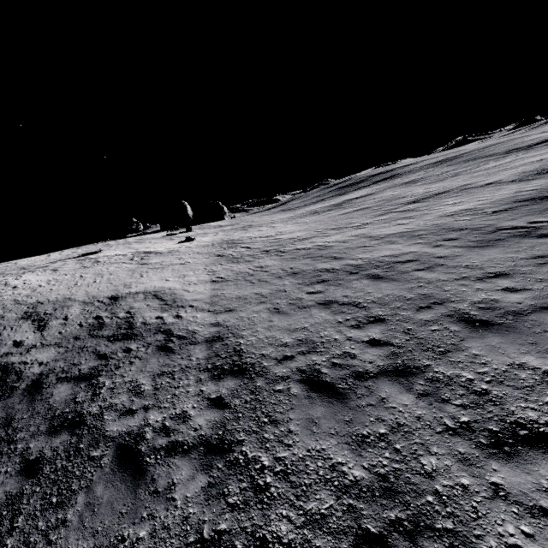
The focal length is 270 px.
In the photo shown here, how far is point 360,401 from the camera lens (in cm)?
539

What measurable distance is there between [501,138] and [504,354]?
98.7 metres

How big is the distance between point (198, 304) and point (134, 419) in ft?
21.2

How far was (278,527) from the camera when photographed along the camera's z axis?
12.5 feet

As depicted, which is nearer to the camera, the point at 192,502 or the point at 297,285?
the point at 192,502

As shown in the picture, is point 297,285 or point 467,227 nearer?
point 297,285

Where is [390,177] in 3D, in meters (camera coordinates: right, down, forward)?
(26.46, -21.97, 62.50)

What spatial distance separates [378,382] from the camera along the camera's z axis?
18.7ft

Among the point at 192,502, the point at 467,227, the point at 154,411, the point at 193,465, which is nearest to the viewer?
the point at 192,502

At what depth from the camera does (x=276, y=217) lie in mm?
55562

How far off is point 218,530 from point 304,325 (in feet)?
17.7

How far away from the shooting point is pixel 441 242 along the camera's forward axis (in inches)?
488

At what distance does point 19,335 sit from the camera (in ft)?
41.0

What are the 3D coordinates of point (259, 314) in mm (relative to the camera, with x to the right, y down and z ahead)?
(-526, 1515, 10203)

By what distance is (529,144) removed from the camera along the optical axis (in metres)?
40.6

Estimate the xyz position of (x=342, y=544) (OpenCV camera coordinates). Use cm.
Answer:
(86, 339, 344)

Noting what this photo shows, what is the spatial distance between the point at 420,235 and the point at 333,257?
4.58 meters

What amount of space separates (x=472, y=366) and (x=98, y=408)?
886 centimetres

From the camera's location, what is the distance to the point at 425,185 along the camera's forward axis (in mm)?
34562

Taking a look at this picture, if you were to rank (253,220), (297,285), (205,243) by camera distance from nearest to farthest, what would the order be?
(297,285)
(205,243)
(253,220)

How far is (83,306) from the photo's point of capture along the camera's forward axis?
48.5 feet

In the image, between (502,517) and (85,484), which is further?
(85,484)

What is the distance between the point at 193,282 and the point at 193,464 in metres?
11.6
